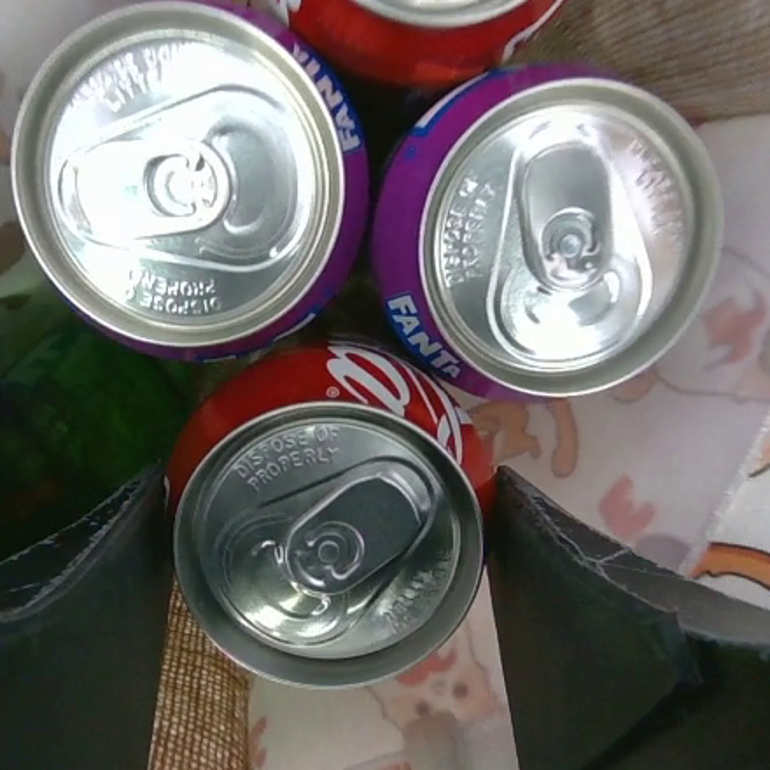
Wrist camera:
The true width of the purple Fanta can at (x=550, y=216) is 6.1 cm.
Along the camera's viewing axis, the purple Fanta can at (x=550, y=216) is 11.5 cm out.
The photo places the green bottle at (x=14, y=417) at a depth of 12.0 cm.
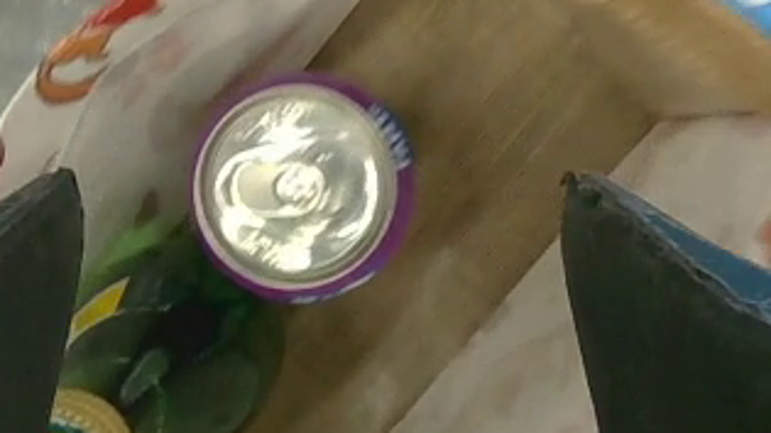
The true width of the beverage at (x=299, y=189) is 6.1 cm.
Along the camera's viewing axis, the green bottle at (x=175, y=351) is 24.6 cm out.
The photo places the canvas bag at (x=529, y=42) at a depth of 36.7 cm.
